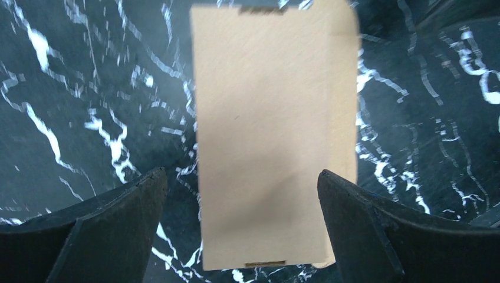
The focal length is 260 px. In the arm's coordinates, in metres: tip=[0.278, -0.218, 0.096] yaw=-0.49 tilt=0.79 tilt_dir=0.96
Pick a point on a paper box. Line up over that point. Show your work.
Paper box: at (275, 56)
Spot straight below the gripper: (237, 166)
Offset right in the picture ~ 0.024 m
Offset up in the picture ~ 0.073 m
Picture right, in the arm's axes = (cos(yaw), sin(yaw)) = (cos(-0.49), sin(-0.49)) = (0.882, -0.471)
Picture up, in the arm's axes = (-sin(yaw), cos(yaw)) = (0.471, 0.882)
Move = offset right * picture right + offset up * picture up = 0.024 * (0.882, -0.471) + 0.073 * (0.471, 0.882) = (0.056, 0.053) m
New position = tip + move = (0.278, -0.218) + (0.056, 0.053) = (0.334, -0.165) m
Distance to move = sqrt(0.056**2 + 0.053**2) = 0.077 m
Lined up before the move (within 0.02 m)? 0.077 >= 0.02, so no
